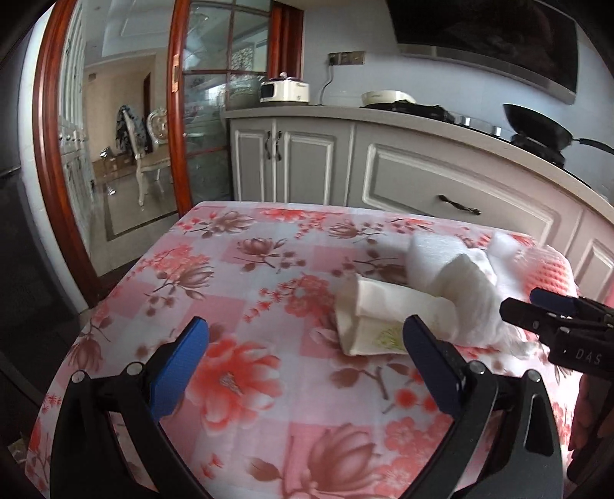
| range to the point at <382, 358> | 17 centimeters. |
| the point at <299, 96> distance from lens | 110 centimeters. |
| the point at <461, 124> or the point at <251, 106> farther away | The point at <251, 106>. |
